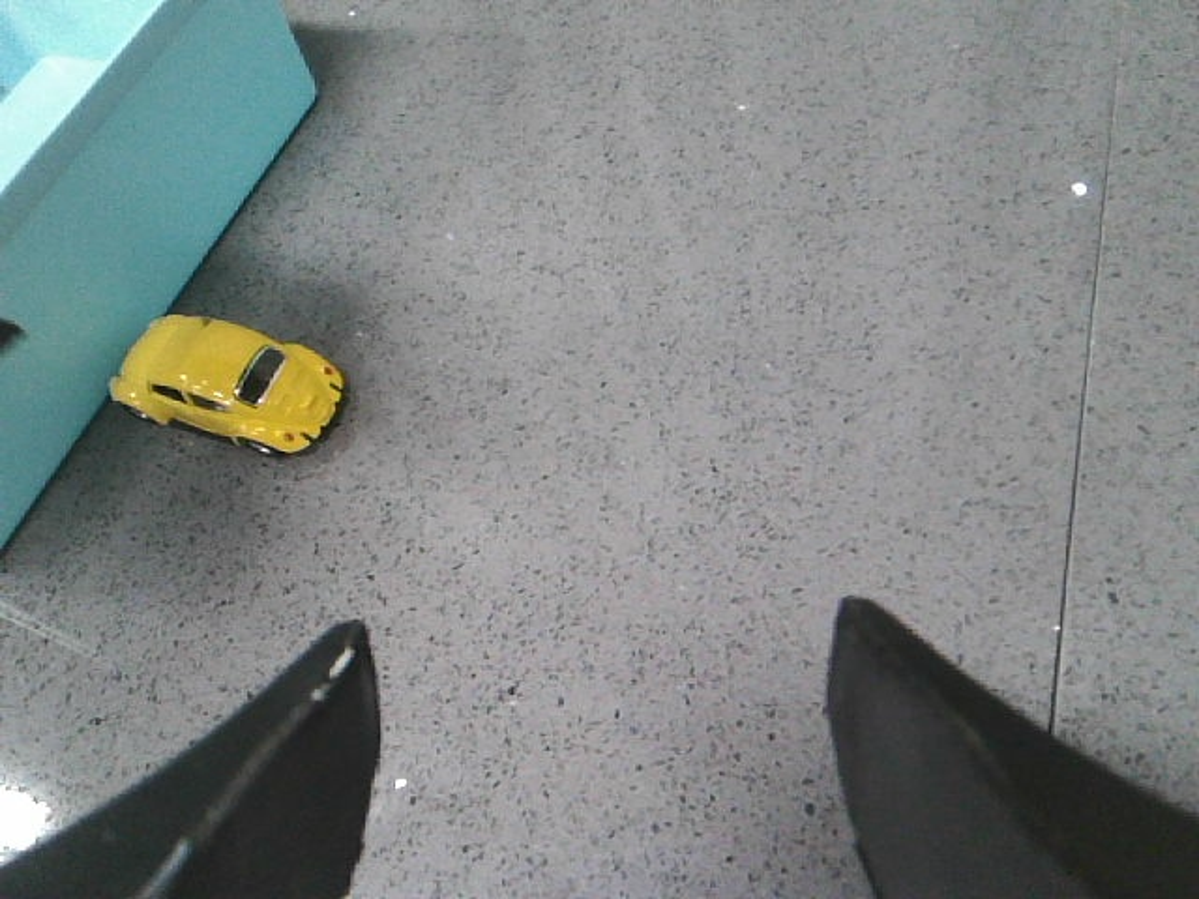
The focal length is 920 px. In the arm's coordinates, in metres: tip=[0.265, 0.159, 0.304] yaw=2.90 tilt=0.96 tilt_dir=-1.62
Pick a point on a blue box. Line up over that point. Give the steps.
Blue box: pixel (147, 111)
Spot straight below the gripper: (789, 879)
Error right in the picture ≈ -0.227 m
Error up in the picture ≈ 0.298 m
Picture right, in the arm's axes = (cos(yaw), sin(yaw)) = (cos(2.90), sin(2.90)) = (-0.971, 0.239)
Picture up, in the arm's axes = (-sin(yaw), cos(yaw)) = (-0.239, -0.971)
Move = error right * picture right + error up * picture up = -0.227 * (-0.971, 0.239) + 0.298 * (-0.239, -0.971) = (0.149, -0.344) m
Target = tip + move = (0.265, 0.159) + (0.149, -0.344) = (0.414, -0.185) m
Length of the move = sqrt(0.149^2 + (-0.344)^2) = 0.375 m
Lined up to begin with (within 0.02 m)? 0.375 >= 0.02, so no
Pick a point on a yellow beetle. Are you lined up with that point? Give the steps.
Yellow beetle: pixel (214, 375)
Spot straight below the gripper: (789, 879)
Error right in the picture ≈ -0.199 m
Error up in the picture ≈ 0.184 m
Picture right, in the arm's axes = (cos(yaw), sin(yaw)) = (cos(2.90), sin(2.90)) = (-0.971, 0.239)
Picture up, in the arm's axes = (-sin(yaw), cos(yaw)) = (-0.239, -0.971)
Move = error right * picture right + error up * picture up = -0.199 * (-0.971, 0.239) + 0.184 * (-0.239, -0.971) = (0.149, -0.226) m
Target = tip + move = (0.265, 0.159) + (0.149, -0.226) = (0.414, -0.067) m
Length of the move = sqrt(0.149^2 + (-0.226)^2) = 0.271 m
Lined up (within 0.02 m)? 0.271 >= 0.02, so no
